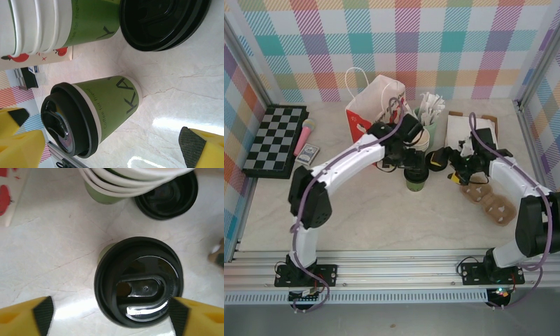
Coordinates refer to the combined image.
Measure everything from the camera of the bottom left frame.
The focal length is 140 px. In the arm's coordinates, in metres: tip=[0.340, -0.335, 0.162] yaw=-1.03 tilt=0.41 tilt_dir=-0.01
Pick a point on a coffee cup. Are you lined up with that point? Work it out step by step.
Coffee cup: at (138, 281)
Spot straight below the gripper: (104, 291)
Error right in the picture ≈ 0.029 m
Error up in the picture ≈ 0.007 m
Picture right, in the arm's axes = (cos(yaw), sin(yaw)) = (cos(-1.03), sin(-1.03)) = (0.515, -0.857)
Picture up, in the arm's axes = (-sin(yaw), cos(yaw)) = (0.857, 0.515)
Move = error right × picture right + error up × picture up = 0.029 × (0.515, -0.857) + 0.007 × (0.857, 0.515) = (0.021, -0.021) m
Goal = tip + move = (0.340, -0.335) + (0.021, -0.021) = (0.361, -0.356) m
Length of the move = √(0.021² + (-0.021)²) = 0.030 m
Lined up (within 0.02 m)? 0.030 ≥ 0.02, so no
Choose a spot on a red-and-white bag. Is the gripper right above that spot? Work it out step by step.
Red-and-white bag: at (5, 199)
Spot straight below the gripper: (104, 291)
Error right in the picture ≈ -0.109 m
Error up in the picture ≈ 0.093 m
Picture right, in the arm's axes = (cos(yaw), sin(yaw)) = (cos(-1.03), sin(-1.03)) = (0.515, -0.857)
Picture up, in the arm's axes = (-sin(yaw), cos(yaw)) = (0.857, 0.515)
Move = error right × picture right + error up × picture up = -0.109 × (0.515, -0.857) + 0.093 × (0.857, 0.515) = (0.024, 0.141) m
Goal = tip + move = (0.340, -0.335) + (0.024, 0.141) = (0.364, -0.194) m
Length of the move = √(0.024² + 0.141²) = 0.143 m
Lined up (within 0.02 m)? 0.143 ≥ 0.02, so no
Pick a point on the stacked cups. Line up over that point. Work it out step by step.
Stacked cups: at (136, 175)
Spot straight below the gripper: (104, 291)
Error right in the picture ≈ 0.011 m
Error up in the picture ≈ 0.079 m
Picture right, in the arm's axes = (cos(yaw), sin(yaw)) = (cos(-1.03), sin(-1.03)) = (0.515, -0.857)
Picture up, in the arm's axes = (-sin(yaw), cos(yaw)) = (0.857, 0.515)
Move = error right × picture right + error up × picture up = 0.011 × (0.515, -0.857) + 0.079 × (0.857, 0.515) = (0.073, 0.031) m
Goal = tip + move = (0.340, -0.335) + (0.073, 0.031) = (0.413, -0.304) m
Length of the move = √(0.073² + 0.031²) = 0.079 m
Already lined up (within 0.02 m)? 0.079 ≥ 0.02, so no
